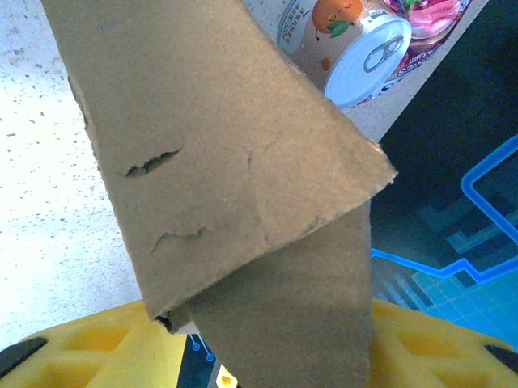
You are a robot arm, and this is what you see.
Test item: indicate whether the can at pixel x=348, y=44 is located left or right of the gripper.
Right
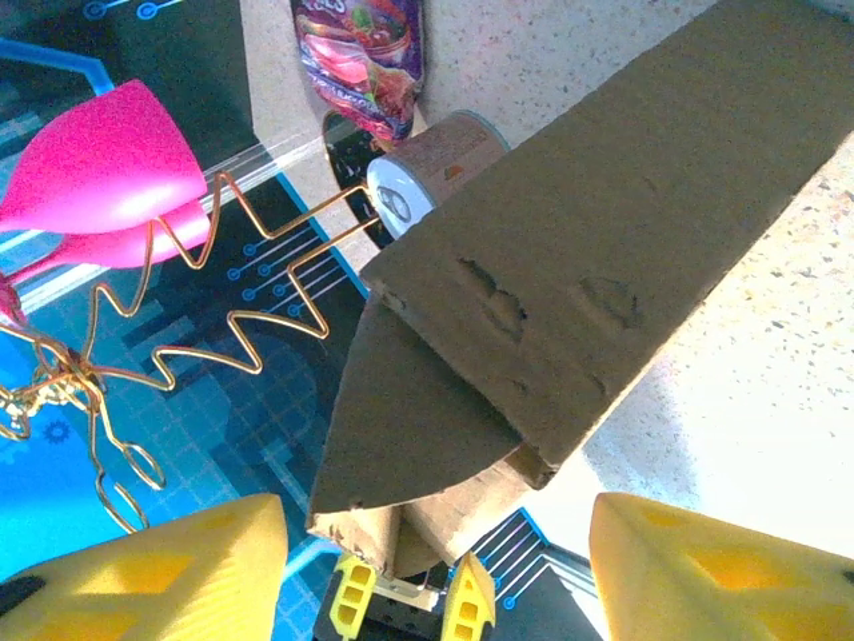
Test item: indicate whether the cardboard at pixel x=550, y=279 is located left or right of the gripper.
Right
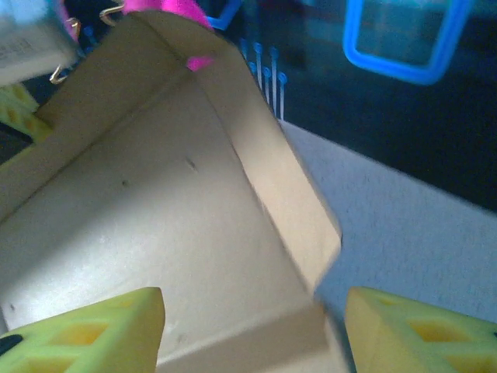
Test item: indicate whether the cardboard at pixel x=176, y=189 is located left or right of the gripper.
Left
